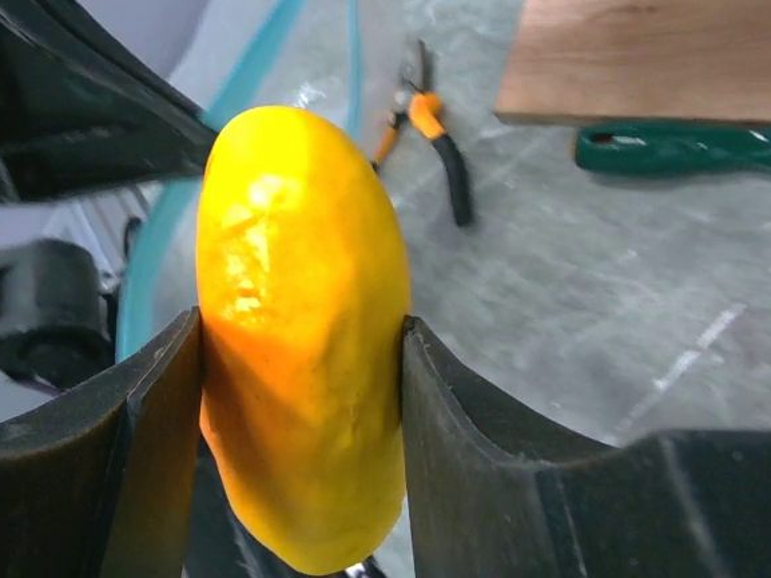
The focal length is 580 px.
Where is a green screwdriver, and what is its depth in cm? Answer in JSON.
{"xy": [646, 149], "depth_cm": 26.6}
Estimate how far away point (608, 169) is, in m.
0.278
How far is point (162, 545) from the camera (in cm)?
9.5
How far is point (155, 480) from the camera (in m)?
0.091
